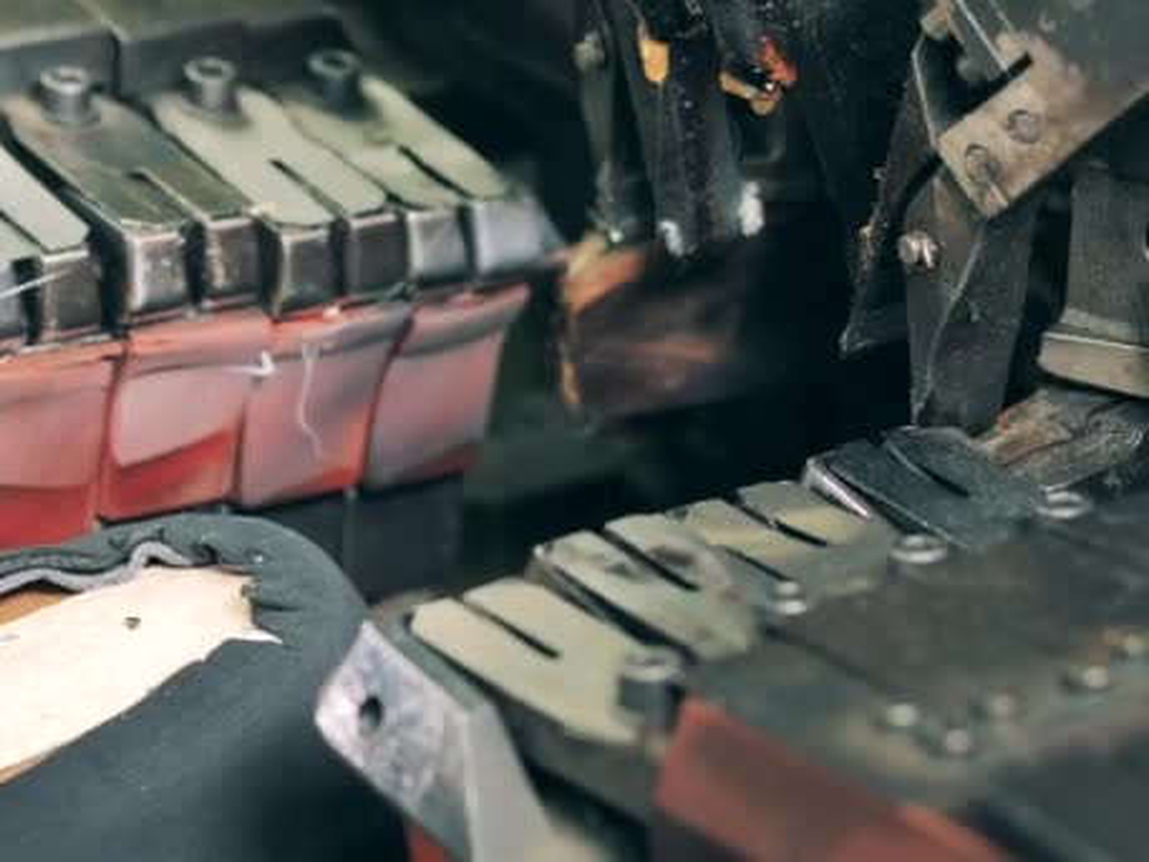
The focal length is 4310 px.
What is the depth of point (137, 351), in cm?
61.2
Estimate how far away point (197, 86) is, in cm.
65.0
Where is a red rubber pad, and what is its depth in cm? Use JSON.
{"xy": [21, 447], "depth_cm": 61.6}
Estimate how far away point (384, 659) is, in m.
0.489
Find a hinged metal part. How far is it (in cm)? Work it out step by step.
Location: (422, 172)
Edge pixels: (308, 74), (532, 268)
Apparent size = √((532 − 308)² + (268 − 74)²) = 296 px
Actual size ≈ 4.4 cm
Depth = focal length × actual size / apparent size = 4310 × 4.4 / 296 = 64.1 cm
